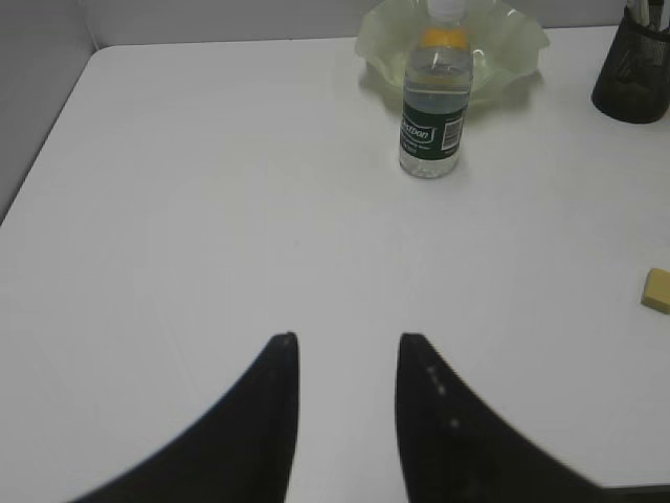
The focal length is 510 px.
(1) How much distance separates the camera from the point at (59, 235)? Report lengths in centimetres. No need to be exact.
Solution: 46 cm
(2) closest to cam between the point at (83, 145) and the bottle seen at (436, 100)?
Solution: the bottle seen at (436, 100)
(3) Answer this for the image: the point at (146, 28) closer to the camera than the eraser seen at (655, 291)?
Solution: no
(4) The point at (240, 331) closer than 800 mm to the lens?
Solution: yes
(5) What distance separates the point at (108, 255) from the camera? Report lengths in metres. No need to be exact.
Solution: 0.45 m
